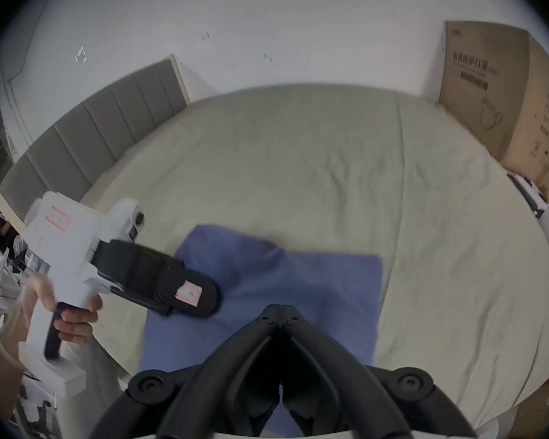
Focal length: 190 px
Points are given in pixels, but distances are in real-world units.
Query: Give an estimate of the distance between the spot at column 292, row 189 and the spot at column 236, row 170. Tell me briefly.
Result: The distance is about 0.125 m.
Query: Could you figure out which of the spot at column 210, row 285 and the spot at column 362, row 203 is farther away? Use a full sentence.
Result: The spot at column 362, row 203 is the more distant one.
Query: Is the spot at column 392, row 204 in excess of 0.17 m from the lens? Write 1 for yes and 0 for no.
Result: 1
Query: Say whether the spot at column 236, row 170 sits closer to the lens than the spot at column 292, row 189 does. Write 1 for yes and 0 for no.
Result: 0
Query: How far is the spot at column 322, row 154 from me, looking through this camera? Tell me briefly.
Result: Looks like 0.335 m.
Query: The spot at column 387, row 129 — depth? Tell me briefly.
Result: Looks like 0.381 m.
